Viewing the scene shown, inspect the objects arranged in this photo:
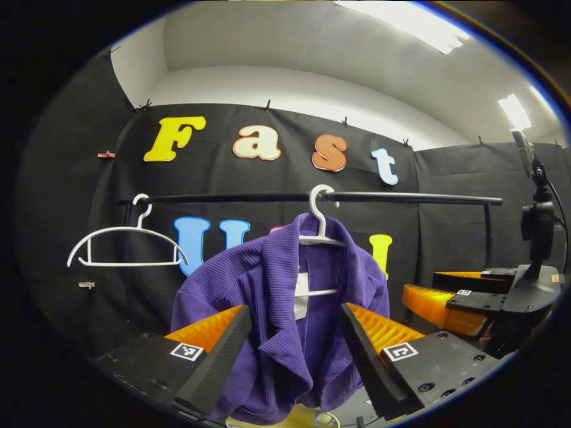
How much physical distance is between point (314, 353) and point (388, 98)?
2376 millimetres

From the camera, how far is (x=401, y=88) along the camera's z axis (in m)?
1.34

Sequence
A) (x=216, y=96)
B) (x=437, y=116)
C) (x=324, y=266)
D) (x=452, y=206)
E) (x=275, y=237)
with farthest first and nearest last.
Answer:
(x=437, y=116) > (x=216, y=96) > (x=452, y=206) > (x=324, y=266) > (x=275, y=237)

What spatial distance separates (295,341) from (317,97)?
5.893 feet

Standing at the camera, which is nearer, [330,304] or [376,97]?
[330,304]

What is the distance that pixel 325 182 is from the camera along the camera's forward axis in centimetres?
90.1

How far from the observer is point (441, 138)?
1.41 m

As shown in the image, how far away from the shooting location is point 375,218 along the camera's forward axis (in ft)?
2.73

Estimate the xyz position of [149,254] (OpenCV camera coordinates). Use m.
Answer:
(-0.544, 0.179, 0.601)

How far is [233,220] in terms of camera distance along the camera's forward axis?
738 millimetres

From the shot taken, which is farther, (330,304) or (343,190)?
(343,190)

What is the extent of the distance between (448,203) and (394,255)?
66.7 centimetres

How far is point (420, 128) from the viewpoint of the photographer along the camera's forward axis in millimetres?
1419

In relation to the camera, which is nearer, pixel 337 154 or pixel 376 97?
pixel 337 154

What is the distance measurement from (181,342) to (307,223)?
23.3 centimetres

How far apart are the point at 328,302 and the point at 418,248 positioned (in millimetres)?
822

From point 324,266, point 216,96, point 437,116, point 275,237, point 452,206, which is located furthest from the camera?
point 437,116

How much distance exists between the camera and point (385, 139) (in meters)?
1.00

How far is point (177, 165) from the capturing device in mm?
781

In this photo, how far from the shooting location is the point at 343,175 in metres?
0.92

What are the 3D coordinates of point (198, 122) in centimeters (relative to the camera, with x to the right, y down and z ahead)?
(-48.6, -56.9, 85.7)

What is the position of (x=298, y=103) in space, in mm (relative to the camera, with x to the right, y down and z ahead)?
(94, -1019, 1294)

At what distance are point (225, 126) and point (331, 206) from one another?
0.72 metres
